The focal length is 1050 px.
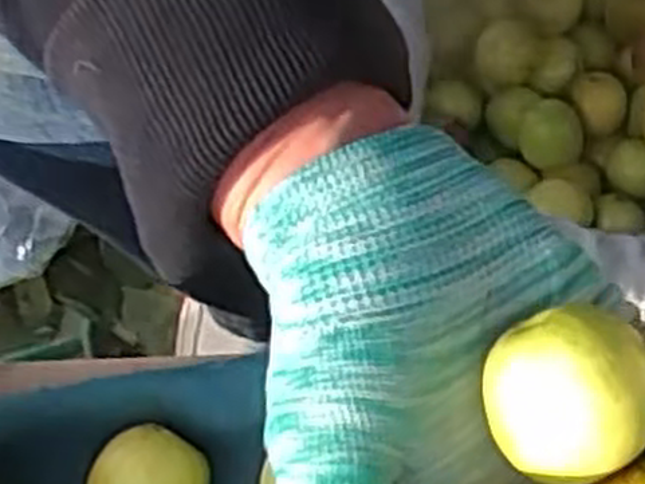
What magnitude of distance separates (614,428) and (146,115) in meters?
0.127

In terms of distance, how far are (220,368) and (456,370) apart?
169 millimetres

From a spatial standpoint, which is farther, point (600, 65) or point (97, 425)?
point (600, 65)

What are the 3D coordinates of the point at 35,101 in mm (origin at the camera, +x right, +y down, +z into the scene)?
(-94, -48, 379)

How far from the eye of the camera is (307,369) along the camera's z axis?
22.0 cm

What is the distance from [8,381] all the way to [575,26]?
0.375 metres

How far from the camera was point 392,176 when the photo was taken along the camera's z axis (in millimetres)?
243

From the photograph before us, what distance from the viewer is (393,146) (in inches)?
9.78

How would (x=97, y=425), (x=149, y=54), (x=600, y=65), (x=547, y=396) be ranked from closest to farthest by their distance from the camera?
(x=547, y=396), (x=149, y=54), (x=97, y=425), (x=600, y=65)

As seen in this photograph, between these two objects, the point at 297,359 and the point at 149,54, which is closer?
the point at 297,359

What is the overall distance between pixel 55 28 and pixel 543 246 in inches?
4.98

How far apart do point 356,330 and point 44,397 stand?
0.210 meters

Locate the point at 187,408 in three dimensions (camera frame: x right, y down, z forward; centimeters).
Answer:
(-4.5, 5.8, 39.0)

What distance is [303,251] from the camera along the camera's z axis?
0.236 meters

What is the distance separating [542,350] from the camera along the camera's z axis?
0.217 metres

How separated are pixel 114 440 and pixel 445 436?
18.0cm

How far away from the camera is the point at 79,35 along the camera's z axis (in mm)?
260

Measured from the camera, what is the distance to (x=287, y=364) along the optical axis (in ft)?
0.734

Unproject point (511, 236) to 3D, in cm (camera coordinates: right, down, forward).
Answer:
(4.5, -0.1, 24.7)

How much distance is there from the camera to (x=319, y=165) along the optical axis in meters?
0.244

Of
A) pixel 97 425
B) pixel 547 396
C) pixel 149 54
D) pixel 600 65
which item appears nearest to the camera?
pixel 547 396

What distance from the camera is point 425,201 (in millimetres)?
241

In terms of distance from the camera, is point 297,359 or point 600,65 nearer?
point 297,359
